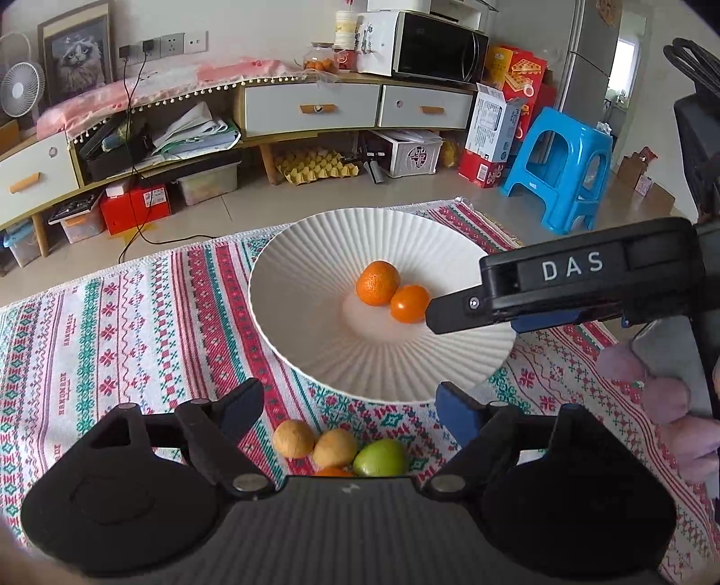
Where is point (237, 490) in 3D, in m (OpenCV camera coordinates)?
(-0.022, 0.036, 0.057)

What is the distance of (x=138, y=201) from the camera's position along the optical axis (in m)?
0.862

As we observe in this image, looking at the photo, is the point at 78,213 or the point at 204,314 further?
the point at 78,213

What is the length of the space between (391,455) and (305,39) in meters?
1.355

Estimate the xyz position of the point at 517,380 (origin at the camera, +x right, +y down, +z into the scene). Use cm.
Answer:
(13.5, 5.8, 24.3)

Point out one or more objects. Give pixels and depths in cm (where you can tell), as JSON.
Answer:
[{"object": "blue stool", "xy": [558, 167]}, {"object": "patterned cloth", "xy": [134, 324], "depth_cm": 24.7}, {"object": "low cabinet", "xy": [314, 108], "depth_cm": 94.4}, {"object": "white ribbed plate", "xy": [314, 252], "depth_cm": 29.6}, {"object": "green fruit", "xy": [381, 458], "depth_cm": 17.9}]

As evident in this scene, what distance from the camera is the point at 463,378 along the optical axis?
205mm

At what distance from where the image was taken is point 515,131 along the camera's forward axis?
3.818ft

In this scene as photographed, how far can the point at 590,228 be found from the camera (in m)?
1.209

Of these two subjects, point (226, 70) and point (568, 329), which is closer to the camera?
point (568, 329)

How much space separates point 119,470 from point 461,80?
1464mm

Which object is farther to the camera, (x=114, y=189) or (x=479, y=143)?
(x=479, y=143)

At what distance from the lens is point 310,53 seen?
37.96 inches

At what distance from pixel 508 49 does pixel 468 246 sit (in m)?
1.438

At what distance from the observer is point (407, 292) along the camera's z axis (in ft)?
0.866

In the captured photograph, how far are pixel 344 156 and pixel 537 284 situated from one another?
4.276 ft

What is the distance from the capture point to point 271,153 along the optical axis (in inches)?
40.80

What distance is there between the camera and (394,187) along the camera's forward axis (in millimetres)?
1204
